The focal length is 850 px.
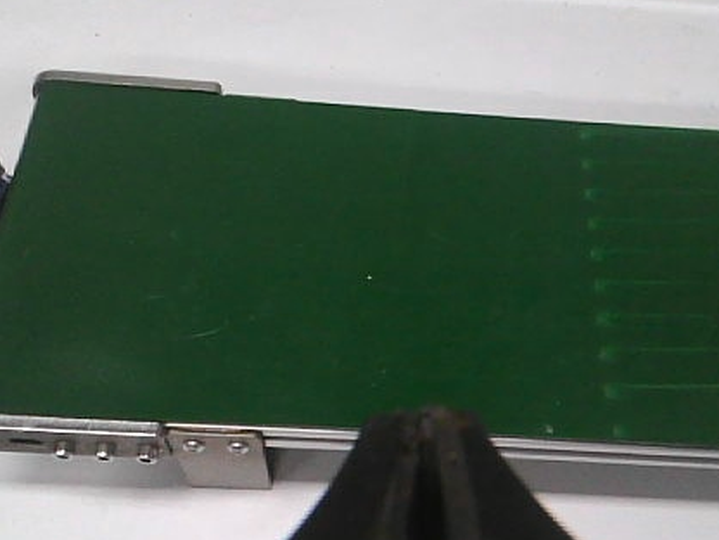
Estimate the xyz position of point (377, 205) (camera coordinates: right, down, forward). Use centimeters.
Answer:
(0.8, -2.7, 35.1)

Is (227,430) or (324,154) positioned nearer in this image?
(227,430)

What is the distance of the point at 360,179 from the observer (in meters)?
0.36

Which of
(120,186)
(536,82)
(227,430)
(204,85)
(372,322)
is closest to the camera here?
(227,430)

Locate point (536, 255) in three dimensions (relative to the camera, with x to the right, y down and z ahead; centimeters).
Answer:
(7.2, -0.6, 34.1)

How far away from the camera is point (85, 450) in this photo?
31.2cm

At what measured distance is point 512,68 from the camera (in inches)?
18.86

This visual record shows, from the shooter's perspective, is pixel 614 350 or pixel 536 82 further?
pixel 536 82

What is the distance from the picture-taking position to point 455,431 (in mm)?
102

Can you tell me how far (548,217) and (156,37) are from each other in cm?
25.2

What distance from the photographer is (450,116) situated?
37.4cm

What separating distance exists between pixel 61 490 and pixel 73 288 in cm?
9.1

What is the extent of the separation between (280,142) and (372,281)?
3.00 inches

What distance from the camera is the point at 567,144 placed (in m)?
0.37

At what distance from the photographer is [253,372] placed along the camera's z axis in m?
0.31

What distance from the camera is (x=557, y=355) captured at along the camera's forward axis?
32.0 cm

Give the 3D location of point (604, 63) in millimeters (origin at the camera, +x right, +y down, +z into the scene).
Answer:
(140, -118, 483)

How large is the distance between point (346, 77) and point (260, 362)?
0.693 feet

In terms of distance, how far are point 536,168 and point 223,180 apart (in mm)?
132

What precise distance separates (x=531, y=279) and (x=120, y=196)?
16.8 centimetres

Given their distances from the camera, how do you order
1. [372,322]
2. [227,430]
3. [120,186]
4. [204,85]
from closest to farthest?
1. [227,430]
2. [372,322]
3. [120,186]
4. [204,85]

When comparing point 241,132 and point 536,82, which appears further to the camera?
point 536,82

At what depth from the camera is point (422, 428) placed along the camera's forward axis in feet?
0.34
